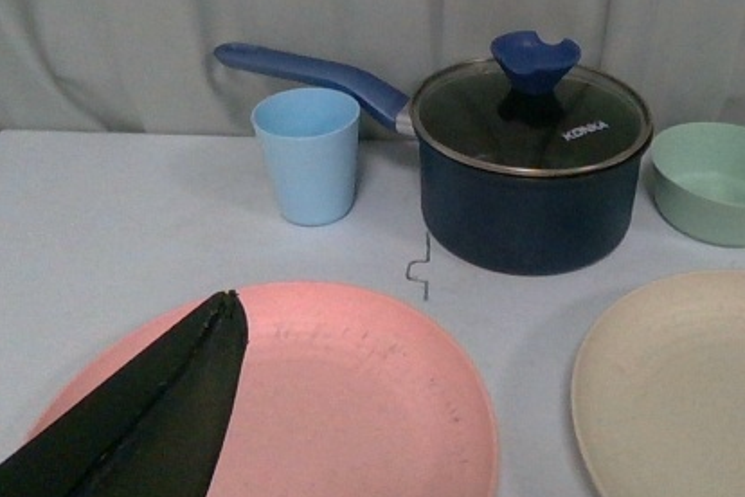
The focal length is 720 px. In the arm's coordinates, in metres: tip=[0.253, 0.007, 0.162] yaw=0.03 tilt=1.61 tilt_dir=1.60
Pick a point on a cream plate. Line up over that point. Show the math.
Cream plate: at (717, 447)
Spot straight below the gripper: below the picture
Offset right in the picture: about 0.136 m
Offset up in the picture: about 0.177 m
Picture right, in the arm's axes = (cos(yaw), sin(yaw)) = (cos(0.03), sin(0.03)) = (1.000, 0.030)
Picture up, in the arm's axes = (-sin(yaw), cos(yaw)) = (-0.030, 1.000)
Move = offset right * picture right + offset up * picture up = 0.136 * (1.000, 0.030) + 0.177 * (-0.030, 1.000) = (0.131, 0.181) m
New position = tip + move = (0.253, 0.007) + (0.131, 0.181) = (0.384, 0.188) m
Length of the move = sqrt(0.131^2 + 0.181^2) = 0.223 m
Lined up already (within 0.02 m)? 0.223 >= 0.02, so no
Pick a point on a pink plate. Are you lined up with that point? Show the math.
Pink plate: at (360, 451)
Spot straight below the gripper: below the picture
Offset right in the picture: about -0.050 m
Offset up in the picture: about 0.180 m
Picture right, in the arm's axes = (cos(yaw), sin(yaw)) = (cos(0.03), sin(0.03)) = (1.000, 0.030)
Picture up, in the arm's axes = (-sin(yaw), cos(yaw)) = (-0.030, 1.000)
Move = offset right * picture right + offset up * picture up = -0.050 * (1.000, 0.030) + 0.180 * (-0.030, 1.000) = (-0.055, 0.178) m
New position = tip + move = (0.253, 0.007) + (-0.055, 0.178) = (0.198, 0.185) m
Length of the move = sqrt((-0.055)^2 + 0.178^2) = 0.186 m
Lined up (within 0.02 m)? 0.186 >= 0.02, so no
